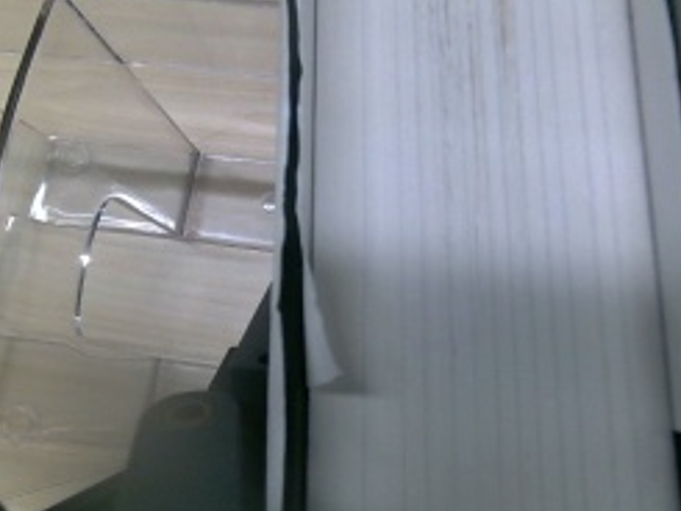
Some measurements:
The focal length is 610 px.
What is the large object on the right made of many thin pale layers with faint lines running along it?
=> A thick book
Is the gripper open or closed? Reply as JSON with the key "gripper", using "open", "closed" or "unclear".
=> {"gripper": "unclear"}
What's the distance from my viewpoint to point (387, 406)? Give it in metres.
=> About 0.067m.
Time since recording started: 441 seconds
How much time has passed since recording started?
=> 441 seconds
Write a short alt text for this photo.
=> Close-up of a thick book's page edges beside a clear plastic holder on a pale wood-look surface.
